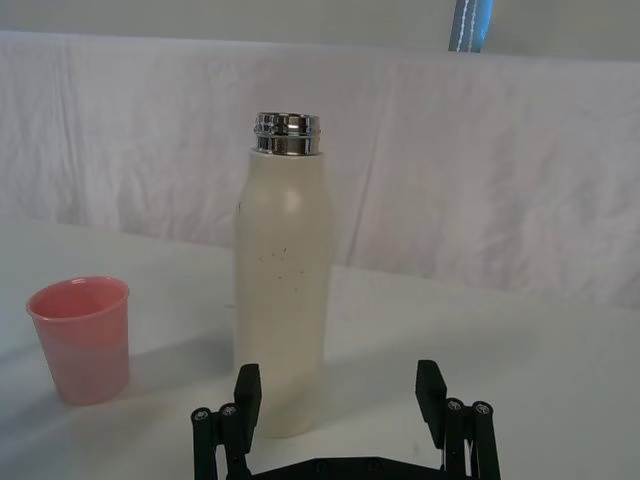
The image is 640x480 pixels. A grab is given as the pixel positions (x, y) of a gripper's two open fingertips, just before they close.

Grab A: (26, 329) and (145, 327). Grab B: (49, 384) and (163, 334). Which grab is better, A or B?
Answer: A

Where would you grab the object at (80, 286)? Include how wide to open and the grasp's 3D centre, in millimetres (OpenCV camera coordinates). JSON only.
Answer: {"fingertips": [[15, 345], [146, 315]], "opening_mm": 89, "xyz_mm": [-187, 66, 308]}

